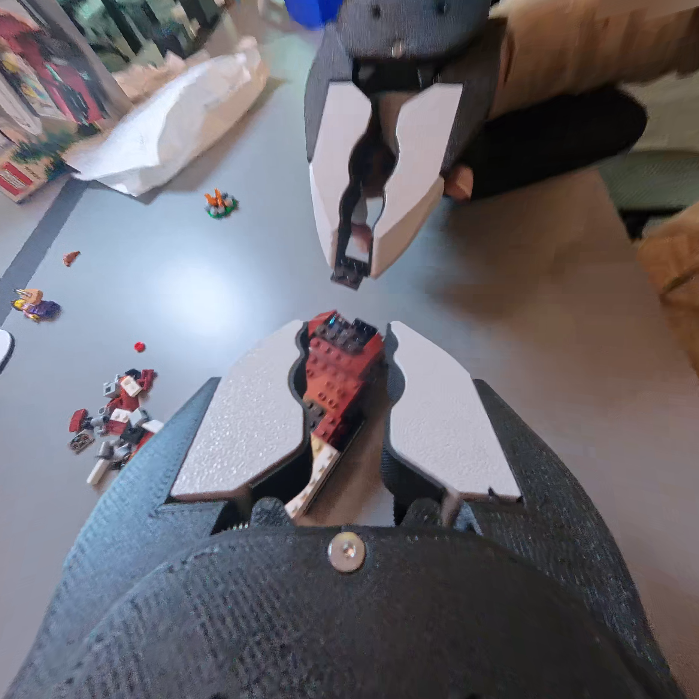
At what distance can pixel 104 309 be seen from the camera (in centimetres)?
28.6

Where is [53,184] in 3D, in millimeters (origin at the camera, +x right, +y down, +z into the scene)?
(-415, -231, 419)

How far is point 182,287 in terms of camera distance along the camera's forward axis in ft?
0.911

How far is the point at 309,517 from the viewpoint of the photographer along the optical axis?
6.89 inches

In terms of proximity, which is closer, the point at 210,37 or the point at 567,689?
the point at 567,689

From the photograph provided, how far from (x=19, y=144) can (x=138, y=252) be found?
0.913 feet

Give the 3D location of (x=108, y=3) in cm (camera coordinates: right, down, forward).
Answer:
(-185.1, -265.6, 227.5)

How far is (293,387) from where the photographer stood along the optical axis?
0.092 metres

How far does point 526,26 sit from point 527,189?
100 millimetres

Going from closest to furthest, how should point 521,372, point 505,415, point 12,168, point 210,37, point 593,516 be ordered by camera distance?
1. point 593,516
2. point 505,415
3. point 521,372
4. point 12,168
5. point 210,37

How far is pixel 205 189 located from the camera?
34.1 cm

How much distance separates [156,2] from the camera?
3.404m

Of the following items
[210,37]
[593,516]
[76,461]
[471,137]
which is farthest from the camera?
[210,37]

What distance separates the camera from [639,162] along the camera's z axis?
32.7cm

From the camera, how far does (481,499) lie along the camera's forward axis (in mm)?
63

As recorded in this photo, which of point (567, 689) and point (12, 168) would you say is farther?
point (12, 168)

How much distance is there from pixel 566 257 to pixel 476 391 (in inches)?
7.37

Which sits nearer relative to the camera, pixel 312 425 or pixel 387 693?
pixel 387 693

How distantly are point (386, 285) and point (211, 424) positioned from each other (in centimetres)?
18.3

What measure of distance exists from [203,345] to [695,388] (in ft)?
1.037

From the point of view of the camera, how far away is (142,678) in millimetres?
38

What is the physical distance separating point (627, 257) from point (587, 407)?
0.374 feet

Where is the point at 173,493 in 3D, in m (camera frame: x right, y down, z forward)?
(-0.036, 0.030, 0.062)
